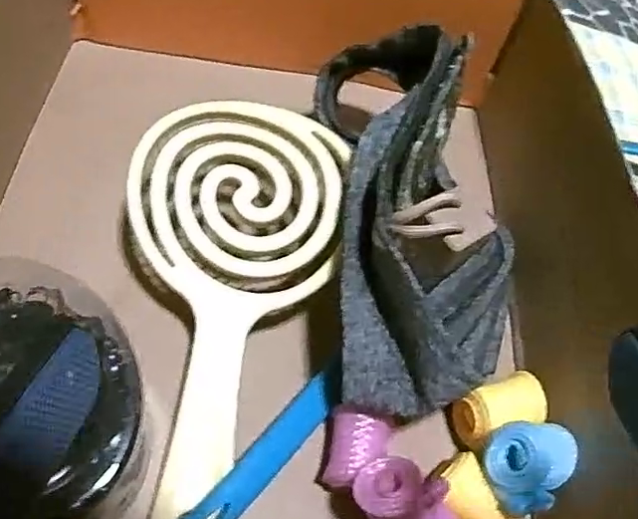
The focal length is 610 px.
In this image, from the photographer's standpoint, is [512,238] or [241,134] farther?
[512,238]

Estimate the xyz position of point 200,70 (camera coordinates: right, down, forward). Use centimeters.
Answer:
(-6.4, -9.9, 31.1)

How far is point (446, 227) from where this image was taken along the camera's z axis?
22.3 cm

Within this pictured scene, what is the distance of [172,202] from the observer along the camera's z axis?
227 millimetres

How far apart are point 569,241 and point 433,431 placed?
0.308ft

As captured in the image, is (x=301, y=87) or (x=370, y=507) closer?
(x=370, y=507)

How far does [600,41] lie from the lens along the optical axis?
41.7 cm

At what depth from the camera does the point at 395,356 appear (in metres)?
0.208

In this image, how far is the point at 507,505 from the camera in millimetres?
196

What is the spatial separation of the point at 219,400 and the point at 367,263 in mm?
71

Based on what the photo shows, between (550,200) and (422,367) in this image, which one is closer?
(422,367)

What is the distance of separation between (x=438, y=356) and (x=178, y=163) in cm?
12.0

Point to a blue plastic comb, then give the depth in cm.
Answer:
[257, 466], 19.7 cm

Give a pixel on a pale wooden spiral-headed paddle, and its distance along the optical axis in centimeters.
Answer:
(227, 227), 22.8 centimeters

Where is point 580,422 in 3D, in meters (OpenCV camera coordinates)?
(0.096, 0.064, 0.210)

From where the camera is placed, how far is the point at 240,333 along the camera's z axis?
0.220 metres

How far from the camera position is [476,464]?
208mm

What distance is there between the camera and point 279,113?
25.0 centimetres

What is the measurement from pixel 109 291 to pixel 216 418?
0.239 feet
